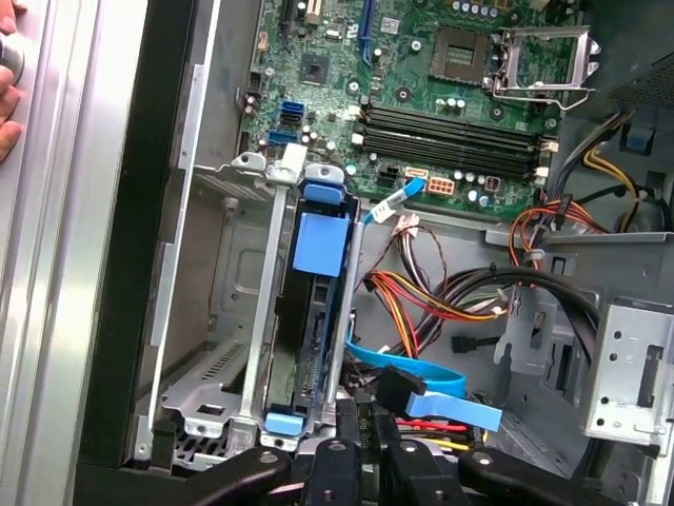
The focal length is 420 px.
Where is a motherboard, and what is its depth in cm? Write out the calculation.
Location: (375, 83)
Edge pixels: (251, 76), (560, 112)
Apparent span = √((560 - 251)² + (112 - 76)²) = 311 px
Physical span ≈ 24.1 cm
Depth = focal length · physical span / apparent span = 420 · 24.1 / 311 = 32.5 cm
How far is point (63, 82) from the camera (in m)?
0.342
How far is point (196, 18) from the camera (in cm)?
17.2
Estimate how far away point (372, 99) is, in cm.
32.4
